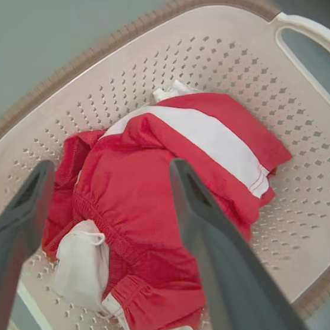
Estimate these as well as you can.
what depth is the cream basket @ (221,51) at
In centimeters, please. 27.5 centimetres
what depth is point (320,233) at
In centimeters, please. 27.0 centimetres
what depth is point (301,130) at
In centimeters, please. 28.9 centimetres
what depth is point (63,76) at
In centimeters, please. 20.2 centimetres
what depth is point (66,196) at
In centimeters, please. 29.0 centimetres
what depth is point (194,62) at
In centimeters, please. 28.9 centimetres
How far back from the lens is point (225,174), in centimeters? 28.4 centimetres
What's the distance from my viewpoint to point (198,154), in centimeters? 28.2 centimetres
